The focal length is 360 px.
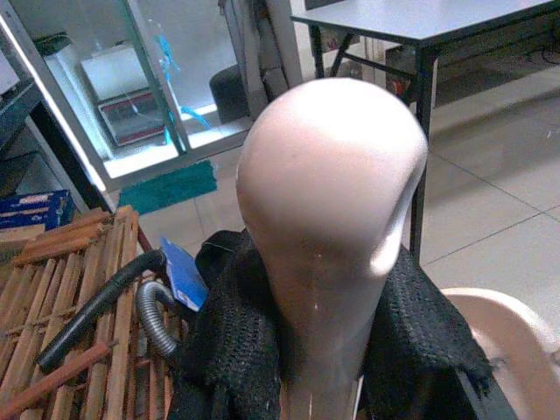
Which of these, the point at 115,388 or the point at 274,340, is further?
the point at 115,388

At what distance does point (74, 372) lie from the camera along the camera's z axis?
1.553 ft

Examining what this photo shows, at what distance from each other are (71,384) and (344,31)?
85.2 cm

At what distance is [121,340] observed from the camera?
52.0 centimetres

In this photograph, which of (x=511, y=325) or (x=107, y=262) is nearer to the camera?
(x=511, y=325)

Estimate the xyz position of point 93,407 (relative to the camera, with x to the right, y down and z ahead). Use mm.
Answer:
(-238, 249, 449)

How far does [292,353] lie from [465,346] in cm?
3.0

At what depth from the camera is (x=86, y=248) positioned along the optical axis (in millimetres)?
738

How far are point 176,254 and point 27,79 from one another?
2.893 ft

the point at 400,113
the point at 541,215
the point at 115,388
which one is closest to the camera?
the point at 400,113

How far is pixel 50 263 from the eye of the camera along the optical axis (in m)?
0.714

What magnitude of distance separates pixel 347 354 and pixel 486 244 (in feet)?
3.670

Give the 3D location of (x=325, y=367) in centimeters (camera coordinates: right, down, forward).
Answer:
(0.8, 3.0, 6.8)

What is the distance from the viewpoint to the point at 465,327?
0.063m

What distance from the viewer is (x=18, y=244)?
0.820 metres

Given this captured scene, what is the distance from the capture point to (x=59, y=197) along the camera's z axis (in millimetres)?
947

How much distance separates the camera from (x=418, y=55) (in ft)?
2.141

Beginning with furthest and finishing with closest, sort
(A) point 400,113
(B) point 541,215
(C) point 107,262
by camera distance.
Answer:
(B) point 541,215, (C) point 107,262, (A) point 400,113

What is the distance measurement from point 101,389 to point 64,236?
408mm

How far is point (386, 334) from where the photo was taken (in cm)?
6.3

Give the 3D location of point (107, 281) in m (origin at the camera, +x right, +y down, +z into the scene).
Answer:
(-0.290, 0.117, 0.591)

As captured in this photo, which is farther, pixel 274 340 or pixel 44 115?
pixel 44 115
